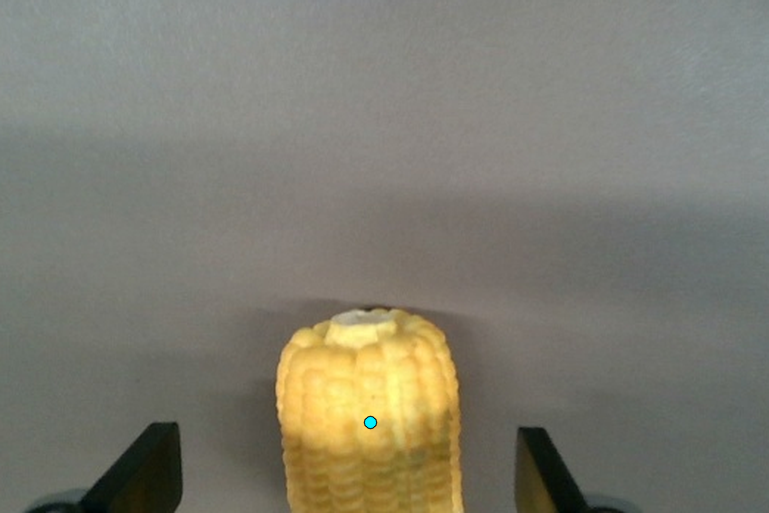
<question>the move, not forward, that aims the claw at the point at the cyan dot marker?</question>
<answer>0.5 cm right / 1.4 cm up</answer>
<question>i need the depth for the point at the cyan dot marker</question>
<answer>14.4 cm</answer>
